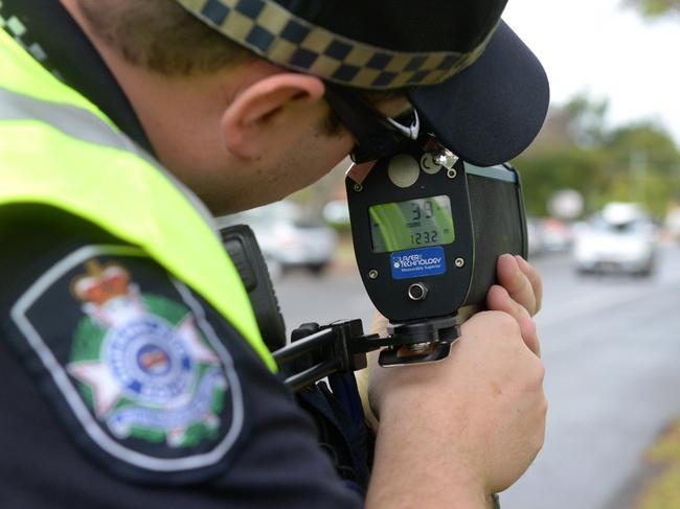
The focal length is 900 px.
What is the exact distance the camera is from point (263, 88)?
31.1 inches

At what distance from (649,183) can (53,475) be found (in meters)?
59.1

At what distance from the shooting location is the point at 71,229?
0.63 metres

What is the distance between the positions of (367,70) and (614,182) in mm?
55107

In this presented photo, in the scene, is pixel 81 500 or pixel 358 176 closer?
pixel 81 500

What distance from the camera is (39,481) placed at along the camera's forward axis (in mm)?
582

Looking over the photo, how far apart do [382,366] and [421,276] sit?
0.12 m

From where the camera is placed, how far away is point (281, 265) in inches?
701

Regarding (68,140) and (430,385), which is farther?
(430,385)

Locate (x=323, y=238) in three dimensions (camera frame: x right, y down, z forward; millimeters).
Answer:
(-325, -314, 18078)

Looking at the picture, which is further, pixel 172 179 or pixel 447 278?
pixel 447 278

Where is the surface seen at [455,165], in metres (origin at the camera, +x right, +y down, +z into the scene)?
(0.14, -0.11, 1.07)

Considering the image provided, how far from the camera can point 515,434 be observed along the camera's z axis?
101 centimetres

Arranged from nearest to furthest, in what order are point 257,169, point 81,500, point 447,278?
1. point 81,500
2. point 257,169
3. point 447,278

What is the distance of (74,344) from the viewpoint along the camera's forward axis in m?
0.59

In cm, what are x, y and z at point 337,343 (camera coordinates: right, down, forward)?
(0, 11, 113)

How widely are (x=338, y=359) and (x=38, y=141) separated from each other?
0.56 metres

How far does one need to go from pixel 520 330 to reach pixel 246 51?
1.76ft

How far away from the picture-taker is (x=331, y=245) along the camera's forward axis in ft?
60.3

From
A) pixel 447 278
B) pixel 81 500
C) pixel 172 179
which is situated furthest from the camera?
pixel 447 278

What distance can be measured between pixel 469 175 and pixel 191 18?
0.45 meters

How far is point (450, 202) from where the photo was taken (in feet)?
3.55

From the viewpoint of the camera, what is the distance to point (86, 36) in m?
0.77
